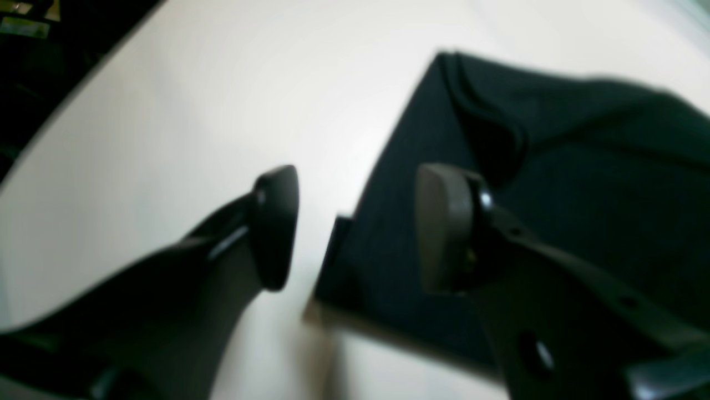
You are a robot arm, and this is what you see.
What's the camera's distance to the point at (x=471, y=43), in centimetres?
28.9 centimetres.
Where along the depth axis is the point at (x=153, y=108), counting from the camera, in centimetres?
23.2 centimetres.
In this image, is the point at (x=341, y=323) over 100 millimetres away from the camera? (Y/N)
Y.
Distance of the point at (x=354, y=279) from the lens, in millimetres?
200 millimetres.
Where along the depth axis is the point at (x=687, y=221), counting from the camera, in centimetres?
24.4 centimetres.
